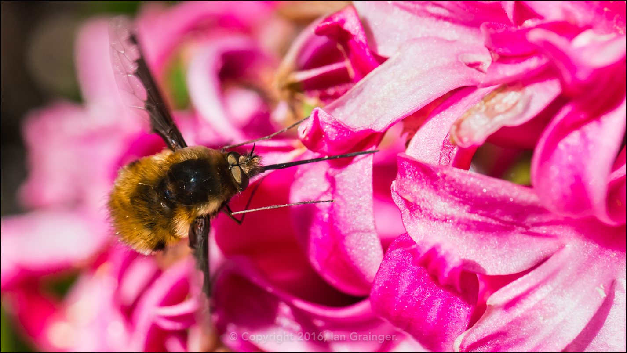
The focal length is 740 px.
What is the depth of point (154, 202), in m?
0.051
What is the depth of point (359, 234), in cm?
4.4
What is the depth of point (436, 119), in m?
0.043
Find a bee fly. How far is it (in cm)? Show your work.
Location: (174, 171)
Edge pixels: (110, 20), (210, 293)
Size in pixels = sqrt((210 - 110)^2 + (293 - 20)^2) = 291 px
True size ≈ 2.0 cm
Distance from the camera = focal length * true size / size in pixels = 740 * 2.0 / 291 = 5.1 cm
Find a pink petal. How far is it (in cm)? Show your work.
Location: (392, 92)
Edge pixels: (304, 143), (483, 48)
Size in pixels = sqrt((483 - 304)^2 + (143 - 48)^2) = 203 px
True size ≈ 1.2 cm
Distance from the camera = focal length * true size / size in pixels = 740 * 1.2 / 203 = 4.4 cm
